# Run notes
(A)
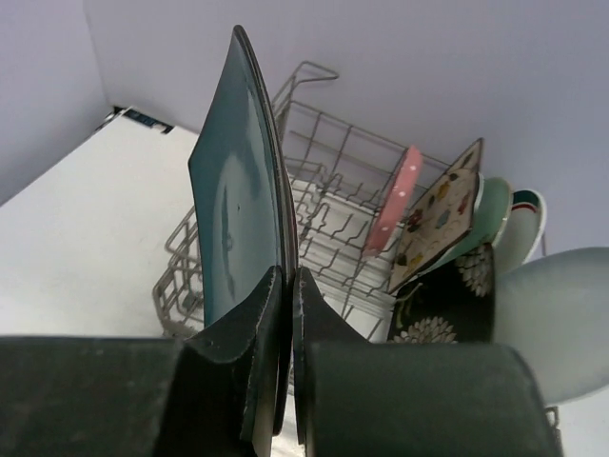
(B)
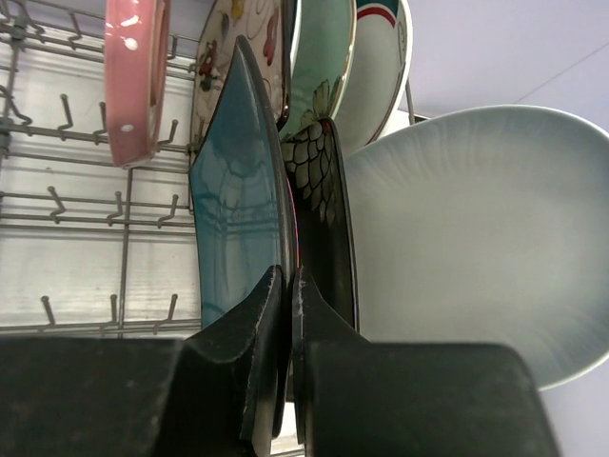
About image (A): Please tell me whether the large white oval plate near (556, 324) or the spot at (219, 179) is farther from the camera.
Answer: The large white oval plate near (556, 324)
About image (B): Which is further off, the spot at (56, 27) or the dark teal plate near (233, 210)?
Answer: The spot at (56, 27)
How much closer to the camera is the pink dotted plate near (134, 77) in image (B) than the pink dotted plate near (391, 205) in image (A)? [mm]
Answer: 290 mm
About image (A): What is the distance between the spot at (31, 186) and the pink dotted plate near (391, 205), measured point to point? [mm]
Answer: 618 mm
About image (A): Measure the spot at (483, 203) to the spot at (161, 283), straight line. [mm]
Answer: 484 mm
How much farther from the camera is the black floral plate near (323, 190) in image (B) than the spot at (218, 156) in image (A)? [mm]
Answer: 60 mm
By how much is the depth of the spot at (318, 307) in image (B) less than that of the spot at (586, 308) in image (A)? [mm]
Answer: 310 mm
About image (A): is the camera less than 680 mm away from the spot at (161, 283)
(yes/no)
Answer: Yes
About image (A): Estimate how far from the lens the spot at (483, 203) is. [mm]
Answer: 585 mm
